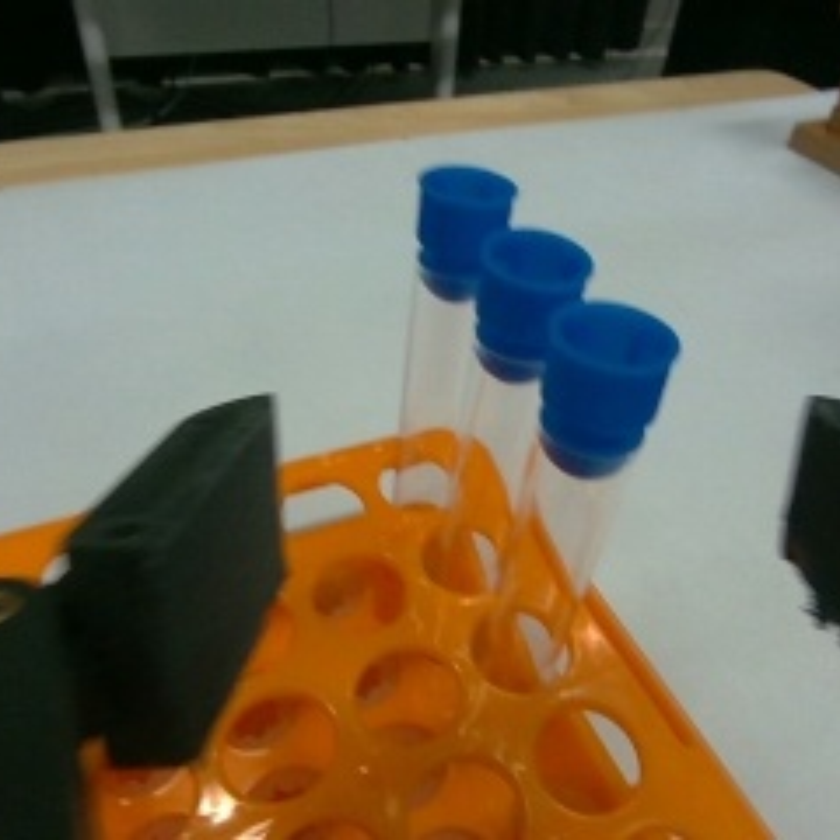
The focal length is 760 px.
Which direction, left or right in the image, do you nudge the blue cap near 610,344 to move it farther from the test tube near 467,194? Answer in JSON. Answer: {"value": "right"}
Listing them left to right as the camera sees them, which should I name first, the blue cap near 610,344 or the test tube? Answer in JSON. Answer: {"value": "the test tube"}
